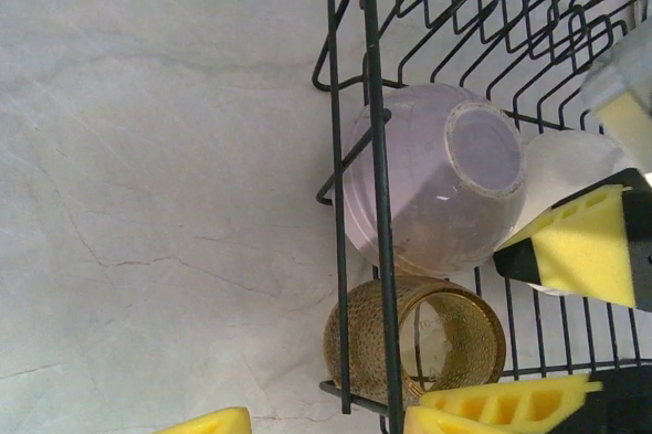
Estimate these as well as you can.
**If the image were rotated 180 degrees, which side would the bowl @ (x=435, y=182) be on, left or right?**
Left

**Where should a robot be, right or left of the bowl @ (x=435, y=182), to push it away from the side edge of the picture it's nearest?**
Right

